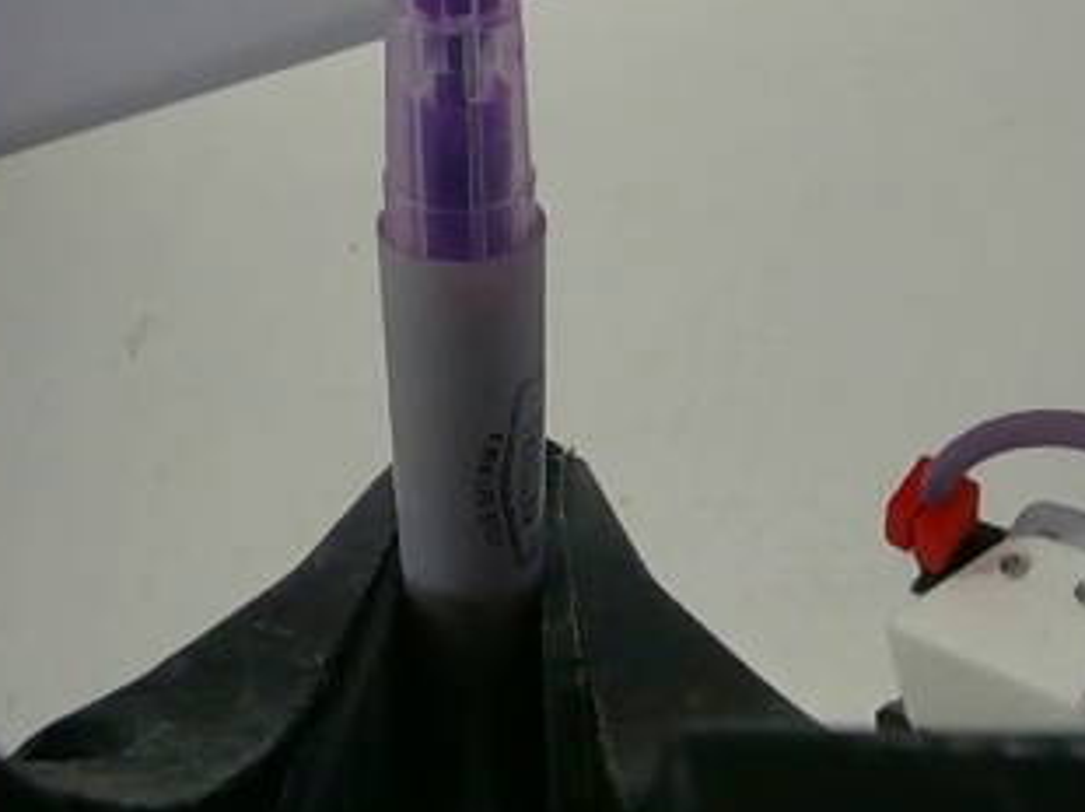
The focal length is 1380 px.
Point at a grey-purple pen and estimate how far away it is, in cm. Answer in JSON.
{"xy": [460, 225], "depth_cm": 9.0}
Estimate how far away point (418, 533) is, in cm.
10.7
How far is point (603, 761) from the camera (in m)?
0.073
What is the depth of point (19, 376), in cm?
87.3
